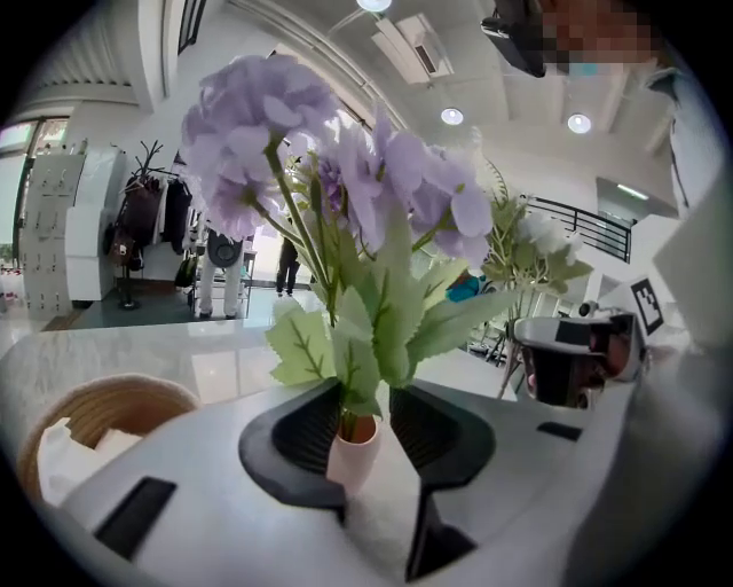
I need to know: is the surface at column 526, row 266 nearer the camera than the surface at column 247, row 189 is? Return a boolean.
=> false
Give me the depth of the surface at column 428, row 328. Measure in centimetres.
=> 8.9
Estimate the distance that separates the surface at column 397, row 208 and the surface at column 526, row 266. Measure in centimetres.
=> 16.2
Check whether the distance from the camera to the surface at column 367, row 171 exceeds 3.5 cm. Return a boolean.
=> true
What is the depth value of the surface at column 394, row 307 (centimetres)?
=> 7.9
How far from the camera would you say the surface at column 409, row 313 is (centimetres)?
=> 7.8
